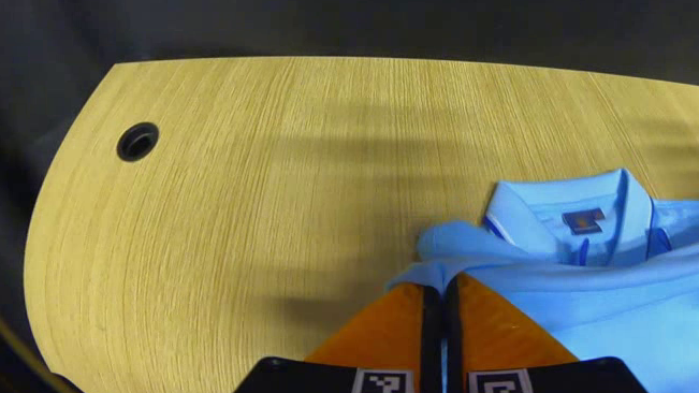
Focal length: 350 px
Which is further off, the point at x=272, y=215 or the point at x=255, y=47?
A: the point at x=272, y=215
B: the point at x=255, y=47
B
I need to know if the point at x=413, y=302 is closer than 20 cm to the camera.
A: No
B: Yes
B
Please tell me the depth of the pale wood-grain table @ x=238, y=198 as seen from the camera.
A: 29.3 cm
B: 16.6 cm
A
What is the depth separation between the point at x=505, y=5 and the point at x=174, y=71, the farther of the two?
A: 32.8 cm
B: 21.0 cm
C: 13.4 cm
C
Compare the point at x=418, y=322 with the point at x=299, y=208: which one is closer to the camera?
A: the point at x=299, y=208
B: the point at x=418, y=322
B
So how far is the point at x=174, y=71 from the pale wood-grain table @ x=238, y=198?
A: 25.7 cm
B: 12.7 cm
C: 52.3 cm
A
